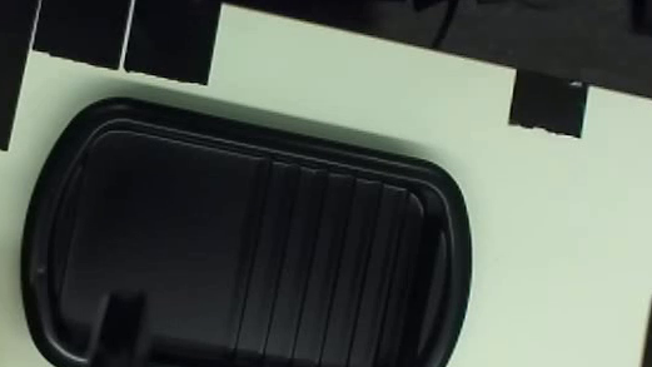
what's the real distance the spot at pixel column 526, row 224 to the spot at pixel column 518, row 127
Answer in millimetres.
60 mm.
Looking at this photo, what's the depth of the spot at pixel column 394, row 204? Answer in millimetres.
548 mm.
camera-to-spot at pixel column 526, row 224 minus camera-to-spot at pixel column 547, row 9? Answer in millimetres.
-801 mm.
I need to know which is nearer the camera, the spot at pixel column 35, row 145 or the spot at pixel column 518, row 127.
The spot at pixel column 35, row 145.
